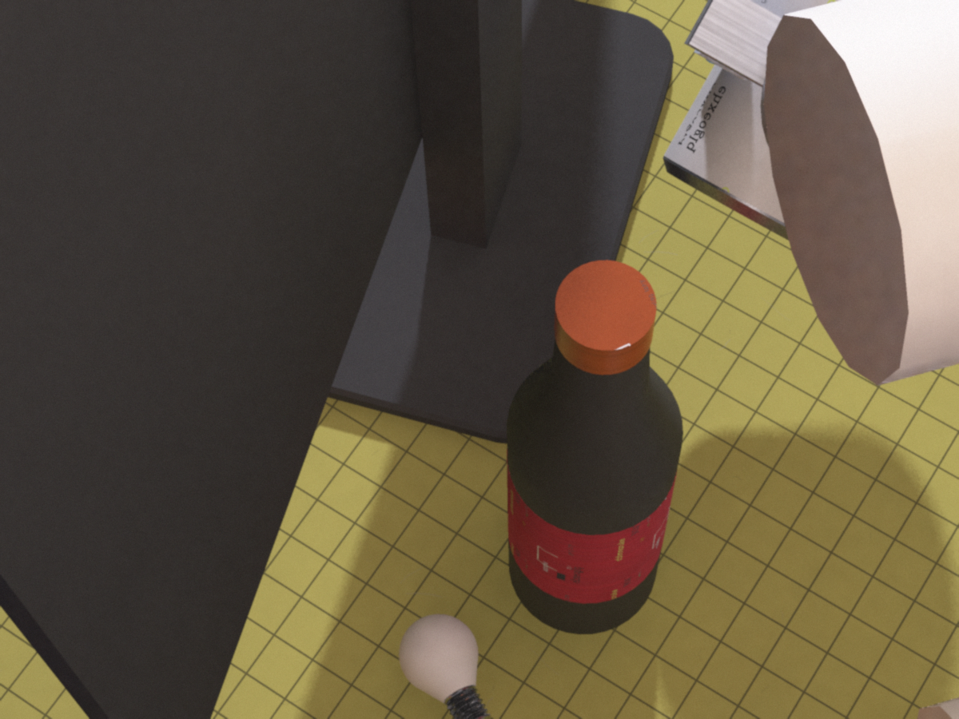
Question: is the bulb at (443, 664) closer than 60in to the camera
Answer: Yes

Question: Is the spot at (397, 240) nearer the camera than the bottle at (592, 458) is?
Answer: No

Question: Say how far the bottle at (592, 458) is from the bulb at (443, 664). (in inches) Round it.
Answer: About 6in

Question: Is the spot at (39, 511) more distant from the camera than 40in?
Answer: No

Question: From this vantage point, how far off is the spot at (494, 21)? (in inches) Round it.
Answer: About 28in

